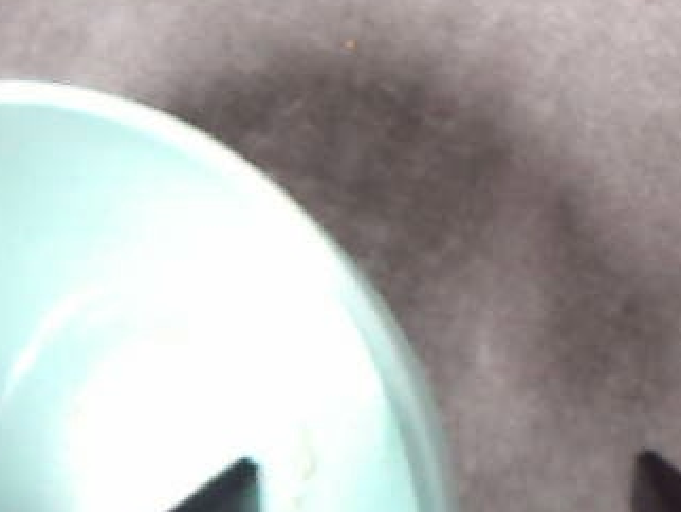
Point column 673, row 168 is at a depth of 14.8cm.
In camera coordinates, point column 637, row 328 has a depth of 14.8cm.
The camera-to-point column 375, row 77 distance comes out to 16.6cm.
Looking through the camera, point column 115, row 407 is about 17.6cm away.
